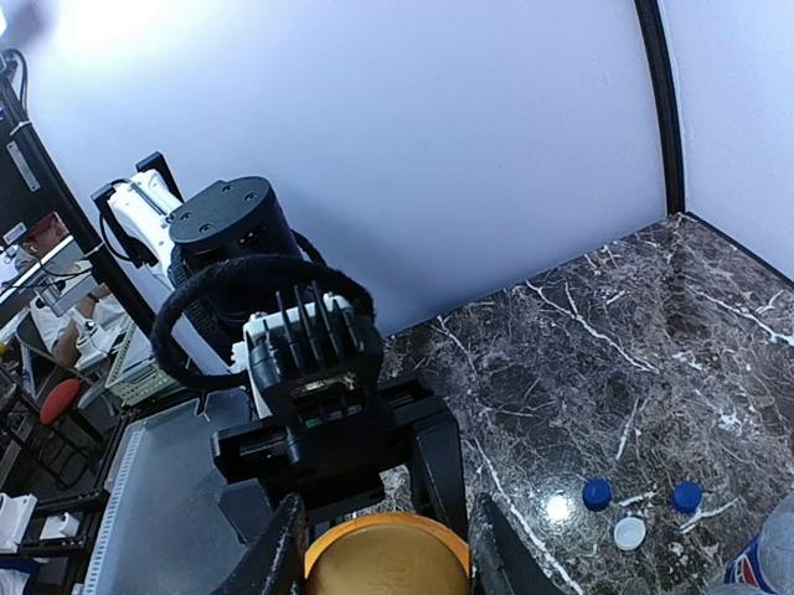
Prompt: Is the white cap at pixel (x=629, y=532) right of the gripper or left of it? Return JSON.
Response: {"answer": "right"}

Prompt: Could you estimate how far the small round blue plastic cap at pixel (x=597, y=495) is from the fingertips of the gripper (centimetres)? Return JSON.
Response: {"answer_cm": 37.2}

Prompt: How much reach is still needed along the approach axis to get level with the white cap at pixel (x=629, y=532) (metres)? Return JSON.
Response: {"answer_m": 0.129}

